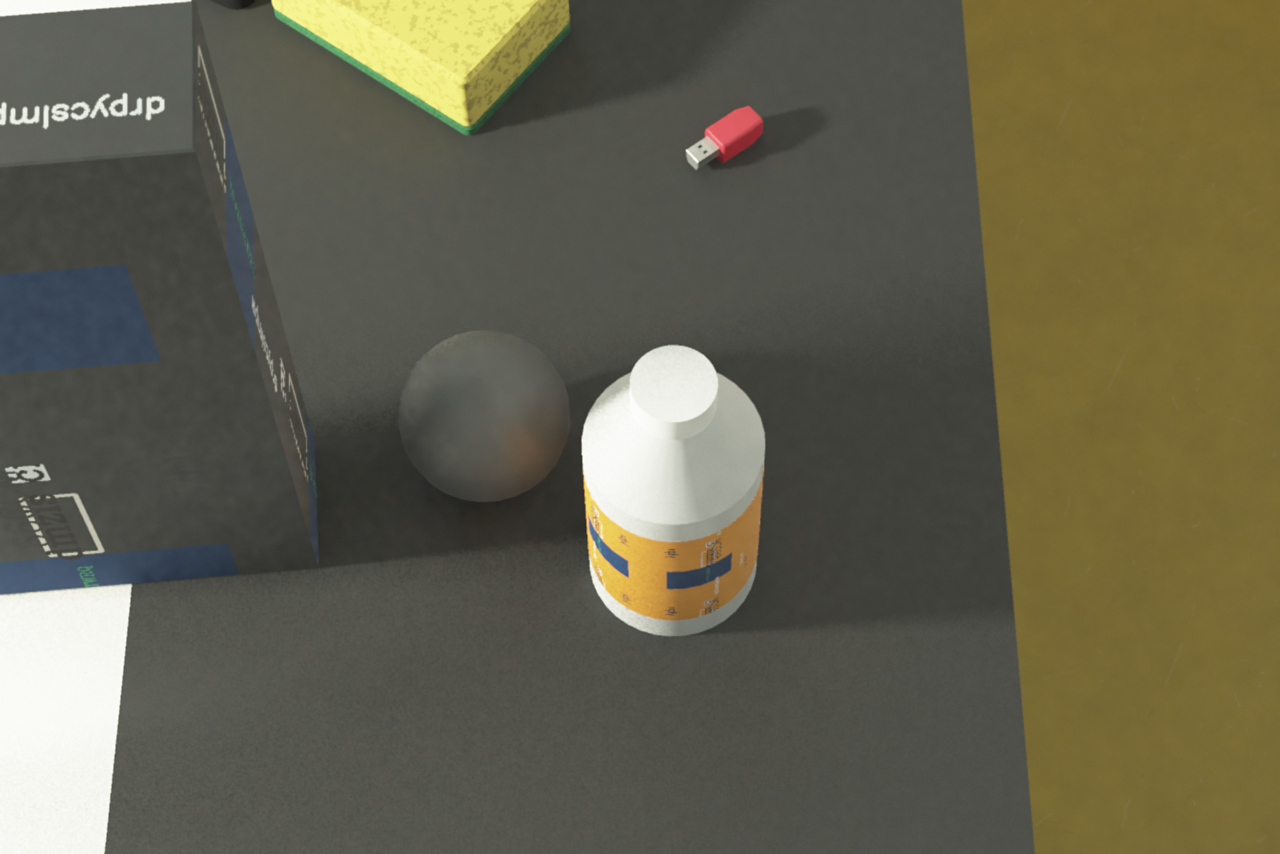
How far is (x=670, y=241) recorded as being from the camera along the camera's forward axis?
3.376ft

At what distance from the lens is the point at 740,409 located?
2.843 ft

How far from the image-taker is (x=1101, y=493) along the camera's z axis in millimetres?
1855

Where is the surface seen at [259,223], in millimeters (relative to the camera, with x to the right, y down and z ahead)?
(-161, -86, 1035)

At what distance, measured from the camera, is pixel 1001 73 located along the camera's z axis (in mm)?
2042

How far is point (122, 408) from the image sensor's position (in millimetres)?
835

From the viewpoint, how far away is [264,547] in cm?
93.8

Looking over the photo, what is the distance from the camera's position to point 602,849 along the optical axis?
0.903m

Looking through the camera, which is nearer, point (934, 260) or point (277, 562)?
point (277, 562)

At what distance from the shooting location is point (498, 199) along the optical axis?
1.040 metres

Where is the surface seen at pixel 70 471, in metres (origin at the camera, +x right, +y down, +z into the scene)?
(-0.202, 0.016, 0.871)

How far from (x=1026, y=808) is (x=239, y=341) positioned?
0.339 metres

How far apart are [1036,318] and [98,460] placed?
46.43 inches

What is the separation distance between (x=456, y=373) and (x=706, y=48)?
0.764 feet

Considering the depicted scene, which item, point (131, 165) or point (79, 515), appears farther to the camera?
point (79, 515)

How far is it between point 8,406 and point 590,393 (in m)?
0.255

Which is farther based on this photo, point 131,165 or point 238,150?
point 238,150

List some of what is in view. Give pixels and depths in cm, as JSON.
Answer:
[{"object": "plug", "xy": [726, 137], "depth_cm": 103.8}]
